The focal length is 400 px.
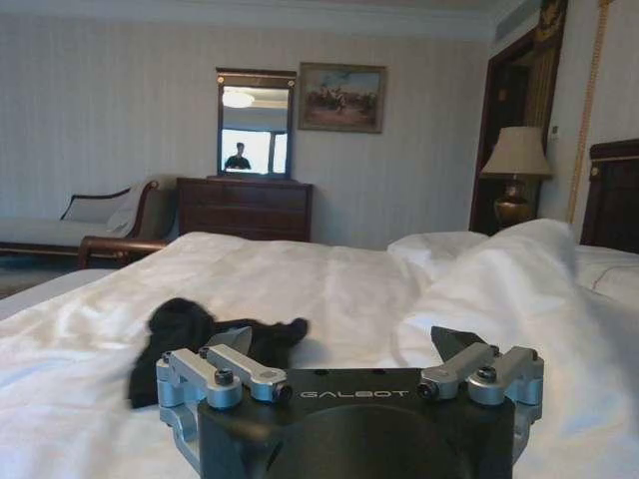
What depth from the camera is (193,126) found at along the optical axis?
3750 millimetres

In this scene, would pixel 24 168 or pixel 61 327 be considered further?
pixel 24 168

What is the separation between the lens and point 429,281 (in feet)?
4.154

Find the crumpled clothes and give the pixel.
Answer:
(201, 344)

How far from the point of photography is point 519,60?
328.7cm

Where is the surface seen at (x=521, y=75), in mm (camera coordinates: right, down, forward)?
(1749, -1476, 3408)

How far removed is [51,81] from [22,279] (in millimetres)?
1929

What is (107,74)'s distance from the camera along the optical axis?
3672 mm

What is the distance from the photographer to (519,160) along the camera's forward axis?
2398 millimetres

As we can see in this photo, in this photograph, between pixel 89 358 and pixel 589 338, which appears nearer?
pixel 589 338

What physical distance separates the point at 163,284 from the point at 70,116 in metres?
3.591

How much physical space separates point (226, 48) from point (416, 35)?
177.3 centimetres

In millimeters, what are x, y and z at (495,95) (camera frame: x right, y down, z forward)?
(1583, -1354, 3550)

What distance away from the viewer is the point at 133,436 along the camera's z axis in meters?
0.472

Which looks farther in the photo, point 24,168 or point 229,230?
point 24,168

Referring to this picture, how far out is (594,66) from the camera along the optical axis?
2.191m

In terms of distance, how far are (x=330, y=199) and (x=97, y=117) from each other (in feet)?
7.780

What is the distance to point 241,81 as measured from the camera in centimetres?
363.6
